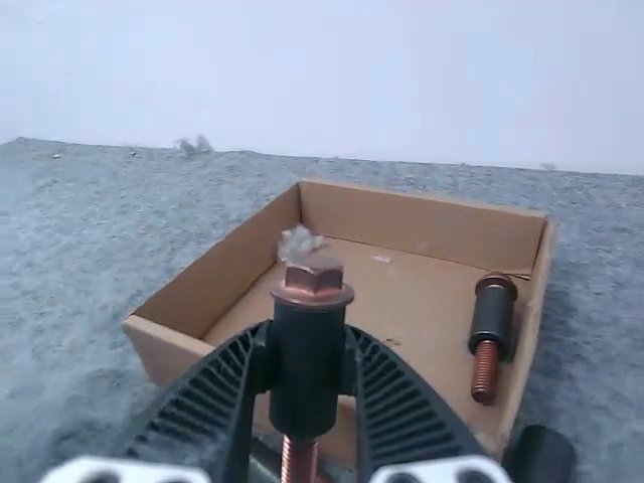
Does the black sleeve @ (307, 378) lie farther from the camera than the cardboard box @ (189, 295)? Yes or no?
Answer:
No.
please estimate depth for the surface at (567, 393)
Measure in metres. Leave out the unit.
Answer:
0.202
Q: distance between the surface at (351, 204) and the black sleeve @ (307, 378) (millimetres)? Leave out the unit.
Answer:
193
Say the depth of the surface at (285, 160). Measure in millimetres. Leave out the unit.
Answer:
443
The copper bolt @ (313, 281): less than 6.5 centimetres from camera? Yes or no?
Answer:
No.
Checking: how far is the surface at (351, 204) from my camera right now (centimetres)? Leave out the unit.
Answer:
29.5
